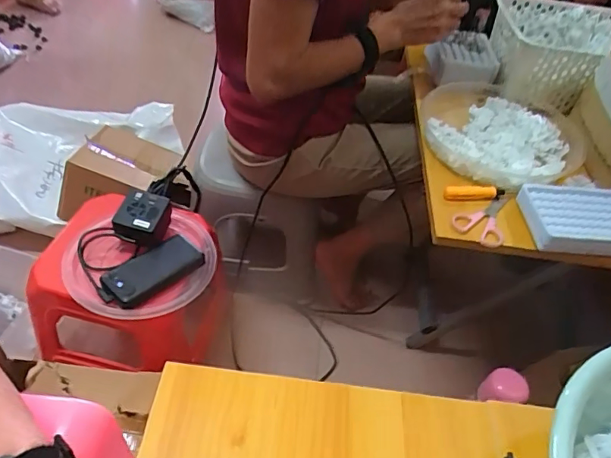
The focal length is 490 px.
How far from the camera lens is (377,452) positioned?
395 millimetres

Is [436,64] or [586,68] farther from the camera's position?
[436,64]

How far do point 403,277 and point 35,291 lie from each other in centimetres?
71.9

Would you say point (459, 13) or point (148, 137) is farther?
point (148, 137)

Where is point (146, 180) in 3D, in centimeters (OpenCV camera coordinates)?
(-31.0, -9.3, 96.2)

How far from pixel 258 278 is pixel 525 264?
52.8 cm

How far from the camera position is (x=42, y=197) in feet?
3.284

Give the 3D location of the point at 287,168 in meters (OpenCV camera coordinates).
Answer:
(-0.029, -0.096, 0.798)

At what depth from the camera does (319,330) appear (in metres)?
1.054

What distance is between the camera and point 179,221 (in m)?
0.829

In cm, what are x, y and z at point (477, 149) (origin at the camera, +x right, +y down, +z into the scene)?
(22.9, -10.5, 67.2)

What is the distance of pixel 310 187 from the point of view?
2.747ft

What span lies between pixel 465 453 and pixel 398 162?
1.646 ft

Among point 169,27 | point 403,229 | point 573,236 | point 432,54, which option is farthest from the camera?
point 169,27

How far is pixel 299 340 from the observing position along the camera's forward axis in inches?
41.82

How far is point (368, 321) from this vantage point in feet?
3.389

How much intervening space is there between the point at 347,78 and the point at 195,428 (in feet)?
1.701

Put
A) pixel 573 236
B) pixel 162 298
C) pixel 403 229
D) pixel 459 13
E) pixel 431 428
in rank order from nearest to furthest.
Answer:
1. pixel 431 428
2. pixel 573 236
3. pixel 459 13
4. pixel 162 298
5. pixel 403 229

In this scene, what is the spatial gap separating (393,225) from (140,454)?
2.183 feet

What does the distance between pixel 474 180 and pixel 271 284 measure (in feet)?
1.737

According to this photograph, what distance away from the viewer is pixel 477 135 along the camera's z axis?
700 millimetres

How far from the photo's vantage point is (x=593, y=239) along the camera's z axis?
0.563 meters

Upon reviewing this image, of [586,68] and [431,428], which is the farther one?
[586,68]
